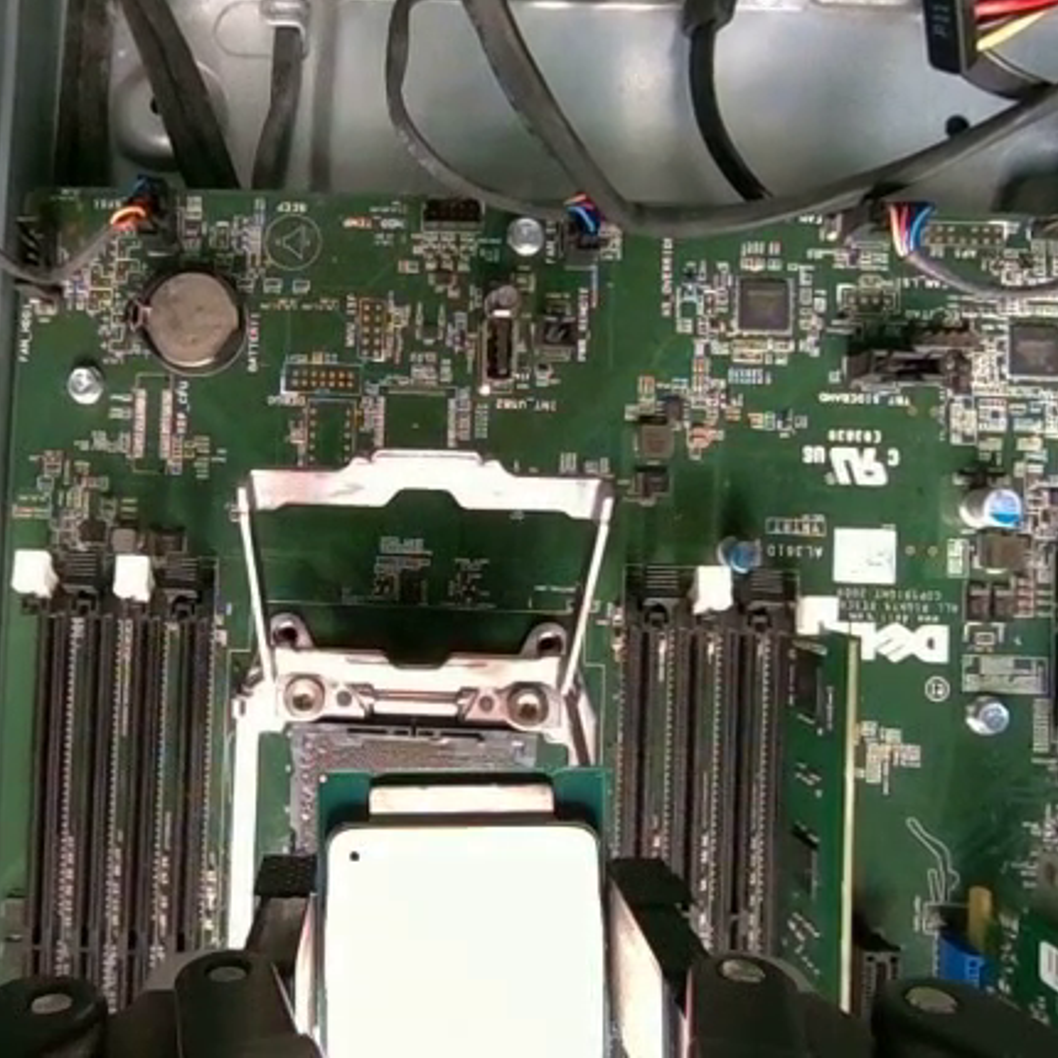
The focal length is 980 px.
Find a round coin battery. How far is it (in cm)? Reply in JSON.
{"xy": [195, 321], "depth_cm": 20.6}
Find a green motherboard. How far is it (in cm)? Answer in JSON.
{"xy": [343, 348], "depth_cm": 21.1}
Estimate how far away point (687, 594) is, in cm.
19.6
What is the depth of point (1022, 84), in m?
0.193
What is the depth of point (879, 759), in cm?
20.4
